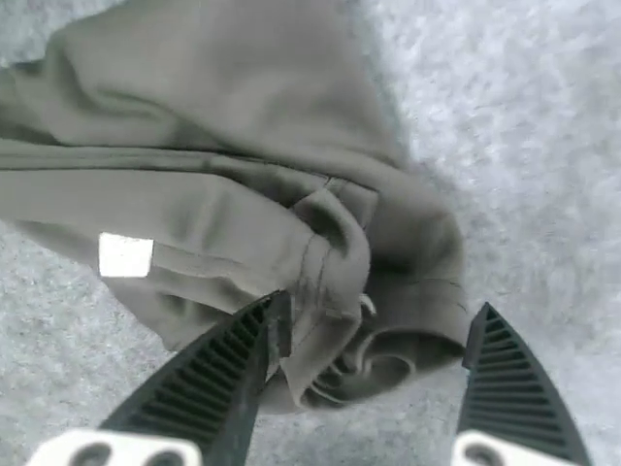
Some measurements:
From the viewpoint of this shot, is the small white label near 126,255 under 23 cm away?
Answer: Yes.
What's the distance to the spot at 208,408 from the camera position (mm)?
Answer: Roughly 87 mm.
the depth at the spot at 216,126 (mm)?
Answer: Roughly 146 mm.
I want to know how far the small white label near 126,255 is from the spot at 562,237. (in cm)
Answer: Roughly 18.1 cm.
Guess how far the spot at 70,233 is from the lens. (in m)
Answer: Roughly 0.155 m.
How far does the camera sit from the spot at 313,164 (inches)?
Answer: Roughly 6.1 in.
